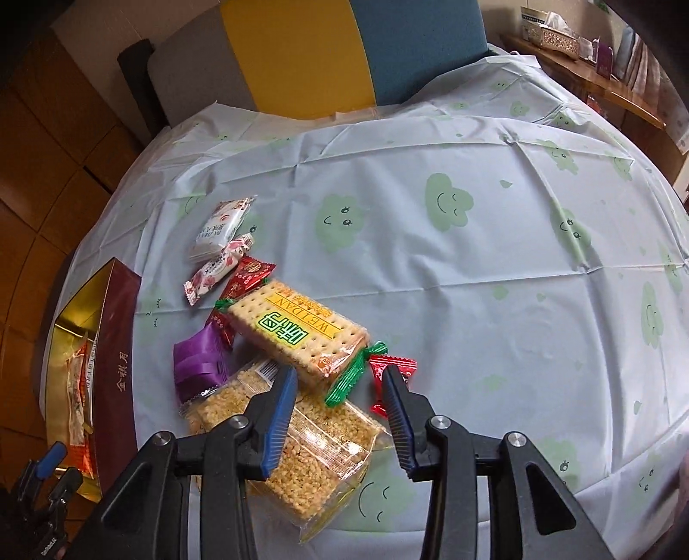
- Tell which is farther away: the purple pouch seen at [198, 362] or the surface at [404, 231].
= surface at [404, 231]
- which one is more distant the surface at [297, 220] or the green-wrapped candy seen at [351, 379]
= surface at [297, 220]
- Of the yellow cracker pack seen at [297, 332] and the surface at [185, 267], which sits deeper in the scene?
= surface at [185, 267]
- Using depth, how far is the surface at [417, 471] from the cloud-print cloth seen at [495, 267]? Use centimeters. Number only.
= 16.2
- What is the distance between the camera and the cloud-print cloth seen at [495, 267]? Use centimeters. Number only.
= 17.2
